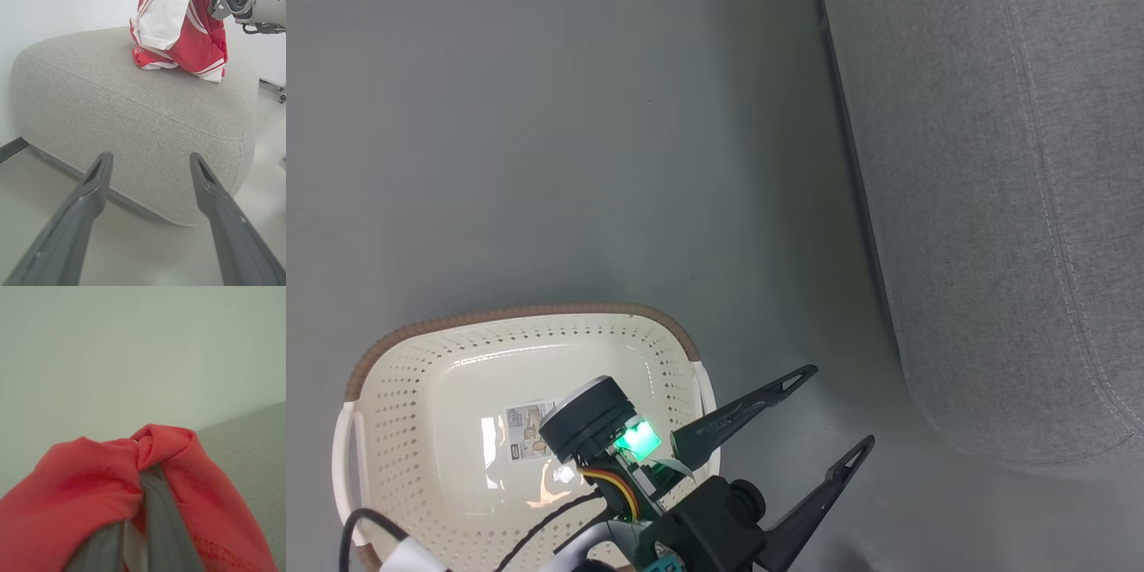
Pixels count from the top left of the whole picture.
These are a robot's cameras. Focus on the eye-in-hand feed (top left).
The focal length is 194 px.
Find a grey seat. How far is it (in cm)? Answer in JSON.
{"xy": [132, 103], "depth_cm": 34.7}
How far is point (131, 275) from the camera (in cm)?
42.9
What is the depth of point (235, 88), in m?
0.442
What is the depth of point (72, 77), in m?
0.368
